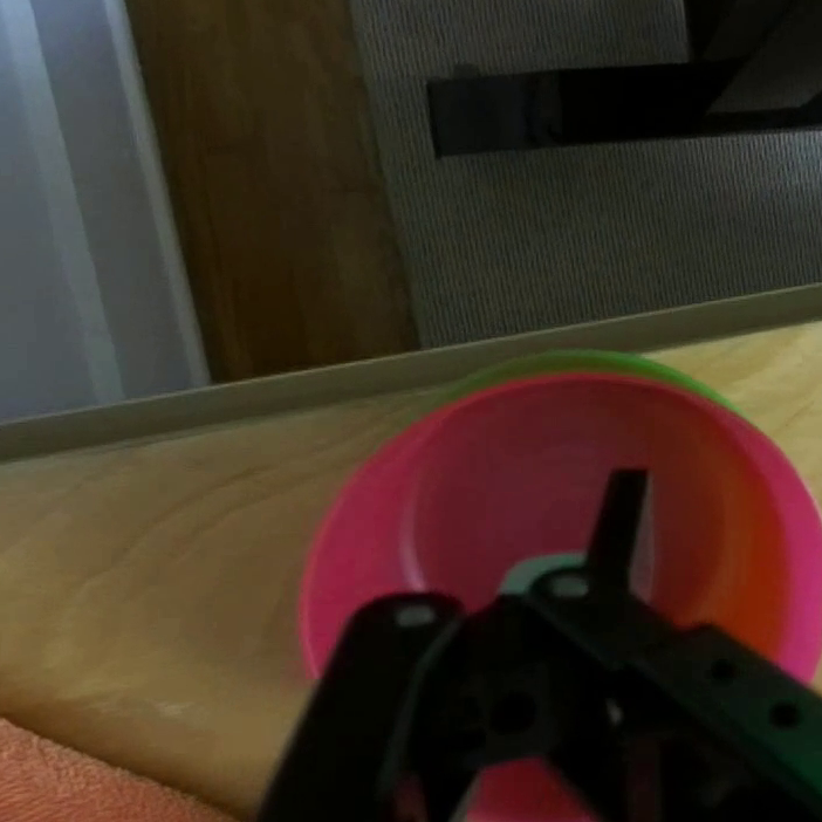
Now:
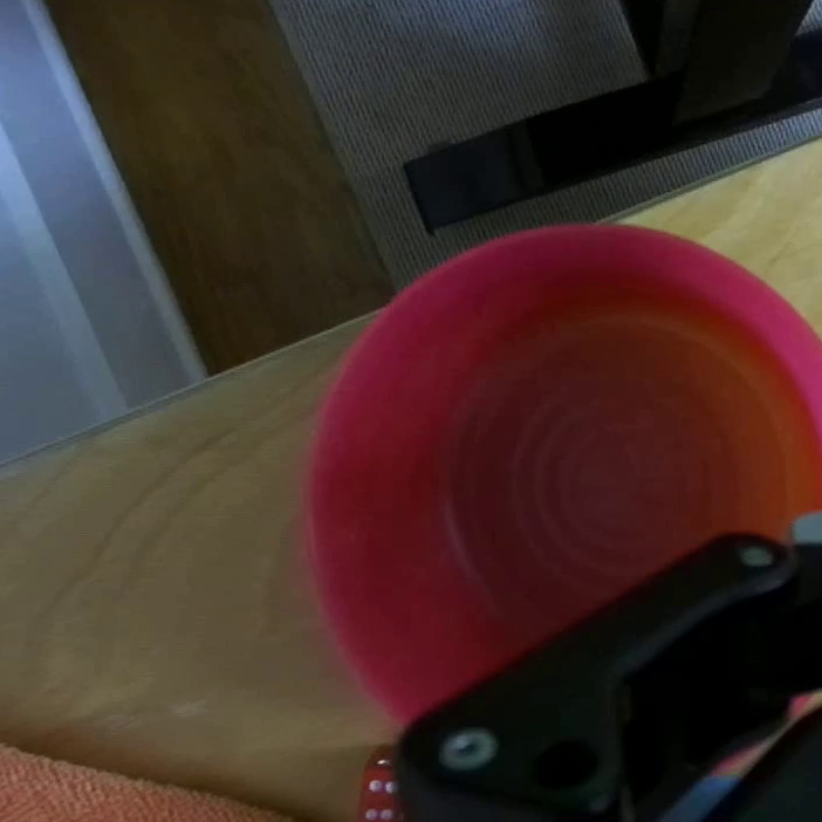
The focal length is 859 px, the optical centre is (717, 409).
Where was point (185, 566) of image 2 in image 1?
[197, 582]
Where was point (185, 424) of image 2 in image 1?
[223, 453]
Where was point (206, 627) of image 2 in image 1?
[205, 640]
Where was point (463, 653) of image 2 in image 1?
hidden
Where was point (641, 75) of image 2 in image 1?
[684, 50]
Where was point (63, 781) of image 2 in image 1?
[48, 761]
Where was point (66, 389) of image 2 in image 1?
[34, 234]
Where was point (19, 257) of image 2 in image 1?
[9, 85]
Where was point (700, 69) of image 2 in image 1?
[747, 79]
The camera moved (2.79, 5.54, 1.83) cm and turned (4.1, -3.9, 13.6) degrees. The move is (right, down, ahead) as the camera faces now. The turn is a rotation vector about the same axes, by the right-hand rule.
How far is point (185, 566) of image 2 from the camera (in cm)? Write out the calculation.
In image 1: (197, 582)
Lens distortion: small
Without the rotation = (197, 582) rotated by (-4.1, 3.9, -13.6) degrees = (324, 749)
Shift in y = 749 - 566 = 183 px
Pixels from centre = 749 - 409 = 340 px
Depth = (focal length * move down - pixels from centre * move ahead) / shift = (859 * 5.54 - 340 * 1.83) / 183 = (4758.86 - 622.2) / 183 = 4136.66 / 183 = 22.6 cm
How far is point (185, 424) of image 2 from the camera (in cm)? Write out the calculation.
In image 1: (223, 453)
Lens distortion: small
Without the rotation = (223, 453) rotated by (-4.1, 3.9, -13.6) degrees = (323, 618)
Shift in y = 618 - 424 = 194 px
Pixels from centre = 618 - 409 = 209 px
Depth = (focal length * move down - pixels from centre * move ahead) / shift = (859 * 5.54 - 209 * 1.83) / 194 = (4758.86 - 382.47) / 194 = 4376.39 / 194 = 22.6 cm
